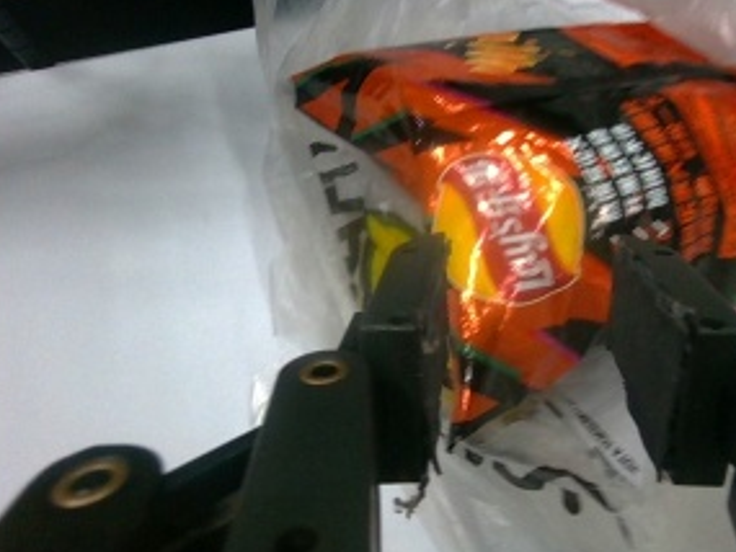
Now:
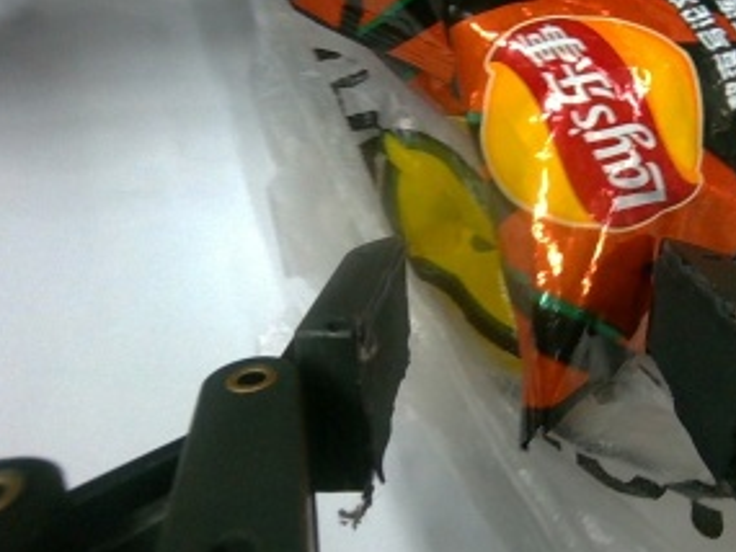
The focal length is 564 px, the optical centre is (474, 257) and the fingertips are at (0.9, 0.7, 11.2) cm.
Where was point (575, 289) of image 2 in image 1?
[488, 344]
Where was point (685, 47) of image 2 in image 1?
[574, 179]
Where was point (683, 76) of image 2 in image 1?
[569, 200]
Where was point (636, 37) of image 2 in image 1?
[540, 171]
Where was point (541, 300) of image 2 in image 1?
[464, 349]
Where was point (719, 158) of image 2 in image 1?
[595, 256]
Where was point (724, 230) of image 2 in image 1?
[597, 305]
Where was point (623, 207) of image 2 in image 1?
[523, 289]
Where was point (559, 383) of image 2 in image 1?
[474, 405]
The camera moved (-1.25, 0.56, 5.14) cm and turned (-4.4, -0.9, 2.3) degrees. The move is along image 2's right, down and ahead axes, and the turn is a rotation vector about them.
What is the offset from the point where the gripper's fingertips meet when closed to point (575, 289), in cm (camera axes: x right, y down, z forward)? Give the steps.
Same point in image 1: (488, 344)
Lens distortion: small
Without the rotation = (488, 344) rotated by (4.4, 0.9, -2.3) degrees = (499, 299)
Parallax in x = 499 − 575 = -76 px
Pixels from centre = 499 − 474 = 25 px
Depth = (focal length × move right − pixels from centre × move ahead) / parallax = (564 × (-1.25) − 25 × 5.14) / (-76) = (-705 − 128.5) / (-76) = -833.5 / (-76) = 11.0 cm
Right of the camera = (x − centre x) × depth / focal length = (575 − 474) × 11.0 / 564 = 2.0 cm
Down from the camera = (y − centre y) × depth / focal length = (289 − 257) × 11.0 / 564 = 0.6 cm
From the fingertips = (right, down, depth) − fingertips = (2.0, 0.6, 11.0) − (0.9, 0.7, 11.2) = (1.1, -0.1, -0.2) cm
Between the fingers? yes
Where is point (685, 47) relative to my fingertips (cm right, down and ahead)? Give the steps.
Same point in image 1: (574, 179)
Lens distortion: small
Without the rotation = (574, 179) rotated by (4.4, 0.9, -2.3) degrees = (580, 130)
Parallax in x = 580 − 685 = -105 px
Pixels from centre = 580 − 474 = 106 px
Depth = (focal length × move right − pixels from centre × move ahead) / parallax = (564 × (-1.25) − 106 × 5.14) / (-105) = (-705 − 544.84) / (-105) = -1249.84 / (-105) = 11.9 cm
Right of the camera = (x − centre x) × depth / focal length = (685 − 474) × 11.9 / 564 = 4.5 cm
Down from the camera = (y − centre y) × depth / focal length = (47 − 257) × 11.9 / 564 = -4.4 cm
From the fingertips = (right, down, depth) − fingertips = (4.5, -4.4, 11.9) − (0.9, 0.7, 11.2) = (3.6, -5.1, 0.7) cm
Between the fingers? no
